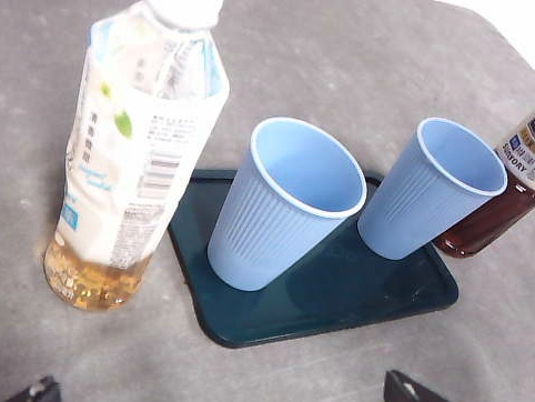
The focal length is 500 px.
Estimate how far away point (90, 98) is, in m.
0.216
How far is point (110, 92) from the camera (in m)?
0.206
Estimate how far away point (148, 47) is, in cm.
20.5
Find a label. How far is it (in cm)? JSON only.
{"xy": [134, 144], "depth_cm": 21.9}
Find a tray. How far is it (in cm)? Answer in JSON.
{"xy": [342, 285], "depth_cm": 42.6}
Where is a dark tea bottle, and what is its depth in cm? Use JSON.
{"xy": [534, 152], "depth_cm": 41.1}
